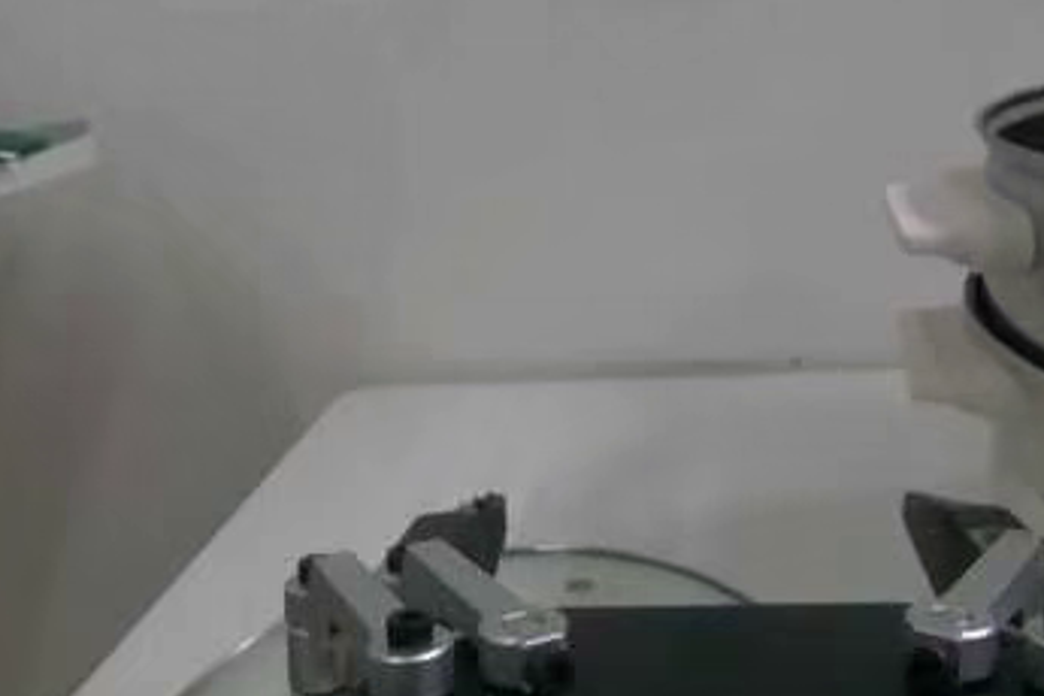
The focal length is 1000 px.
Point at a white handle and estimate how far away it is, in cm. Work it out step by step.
Location: (954, 222)
Opposite edges: (894, 219), (1030, 219)
Size in the image = 1030 - 894 = 136 px
Actual size ≈ 4.7 cm
Depth = focal length × actual size / size in the image = 1000 × 4.7 / 136 = 34.6 cm
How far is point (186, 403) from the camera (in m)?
0.77
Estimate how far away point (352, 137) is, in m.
0.69
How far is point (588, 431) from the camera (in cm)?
64.7
